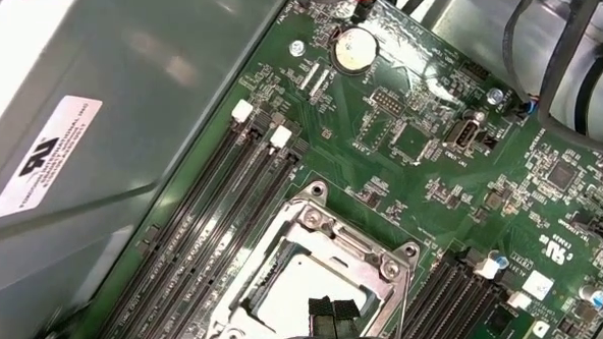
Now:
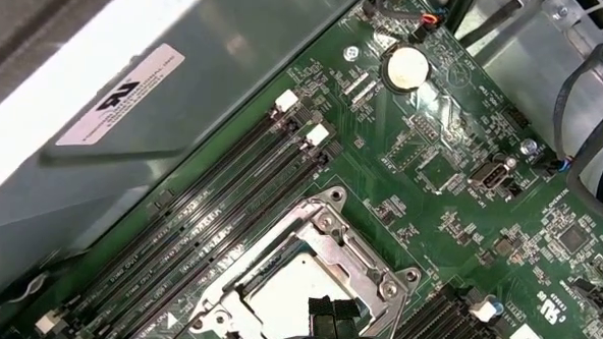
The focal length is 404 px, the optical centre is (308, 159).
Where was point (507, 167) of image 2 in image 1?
[477, 122]
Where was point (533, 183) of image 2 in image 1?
[508, 131]
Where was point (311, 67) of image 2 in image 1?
[261, 71]
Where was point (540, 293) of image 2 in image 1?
[541, 237]
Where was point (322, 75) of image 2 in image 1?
[274, 77]
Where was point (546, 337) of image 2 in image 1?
[558, 278]
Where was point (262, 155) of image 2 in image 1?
[234, 169]
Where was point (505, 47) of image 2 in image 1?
[450, 3]
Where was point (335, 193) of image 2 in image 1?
[316, 189]
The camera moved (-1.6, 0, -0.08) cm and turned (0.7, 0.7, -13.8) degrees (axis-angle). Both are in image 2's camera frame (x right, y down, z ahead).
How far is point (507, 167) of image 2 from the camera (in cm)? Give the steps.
In image 1: (477, 122)
Lens distortion: small
Without the rotation = (477, 122) rotated by (-0.7, -0.7, 13.8) degrees = (475, 168)
Disparity in x = 475 - 507 = -32 px
Pixels from centre = 475 - 308 = 167 px
Depth = (focal length * move right - pixels from centre * move ahead) / disparity = (404 * (-1.6) - 167 * (-0.08)) / (-32) = (-646.4 - (-13.36)) / (-32) = -633.04 / (-32) = 19.8 cm
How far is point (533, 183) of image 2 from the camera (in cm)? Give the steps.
In image 1: (508, 131)
Lens distortion: small
Without the rotation = (508, 131) rotated by (-0.7, -0.7, 13.8) degrees = (502, 184)
Disparity in x = 502 - 533 = -31 px
Pixels from centre = 502 - 308 = 194 px
Depth = (focal length * move right - pixels from centre * move ahead) / disparity = (404 * (-1.6) - 194 * (-0.08)) / (-31) = (-646.4 - (-15.52)) / (-31) = -630.88 / (-31) = 20.4 cm
